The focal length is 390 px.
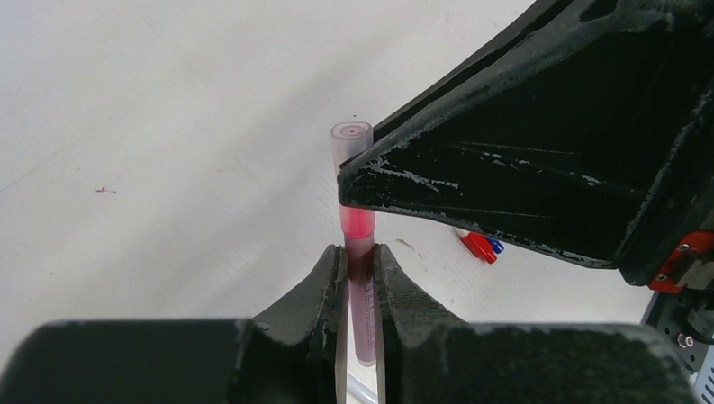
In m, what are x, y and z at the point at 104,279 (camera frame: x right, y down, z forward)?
(-0.158, 0.049, 0.246)

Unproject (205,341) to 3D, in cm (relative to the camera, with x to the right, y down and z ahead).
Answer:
(-1.3, 1.2, 3.4)

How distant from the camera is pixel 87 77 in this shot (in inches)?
10.60

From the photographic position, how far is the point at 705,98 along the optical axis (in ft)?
0.252

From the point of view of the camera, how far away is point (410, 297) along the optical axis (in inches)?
3.67

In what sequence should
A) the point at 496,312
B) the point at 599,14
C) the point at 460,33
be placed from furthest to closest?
the point at 460,33 → the point at 496,312 → the point at 599,14

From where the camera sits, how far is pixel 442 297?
1.038ft

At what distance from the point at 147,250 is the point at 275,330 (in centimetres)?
22.2

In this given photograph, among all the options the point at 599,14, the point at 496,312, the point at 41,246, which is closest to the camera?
the point at 599,14

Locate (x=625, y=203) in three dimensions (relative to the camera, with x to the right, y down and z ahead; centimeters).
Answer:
(6.9, 0.0, 9.8)

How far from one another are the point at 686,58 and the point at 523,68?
32 millimetres

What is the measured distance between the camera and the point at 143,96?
278 mm

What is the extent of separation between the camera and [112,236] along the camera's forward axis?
253 mm

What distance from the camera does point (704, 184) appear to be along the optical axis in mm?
81

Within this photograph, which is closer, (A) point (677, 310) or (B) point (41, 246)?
(B) point (41, 246)

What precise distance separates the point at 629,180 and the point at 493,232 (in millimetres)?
37

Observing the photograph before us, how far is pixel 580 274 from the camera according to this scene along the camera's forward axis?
0.365 meters

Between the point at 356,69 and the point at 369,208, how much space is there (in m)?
0.240

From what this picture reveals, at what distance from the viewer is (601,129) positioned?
97 mm

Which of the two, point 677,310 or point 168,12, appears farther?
point 677,310

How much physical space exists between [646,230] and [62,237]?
296mm

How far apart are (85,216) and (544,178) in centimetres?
26.7

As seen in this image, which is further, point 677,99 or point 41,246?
point 41,246
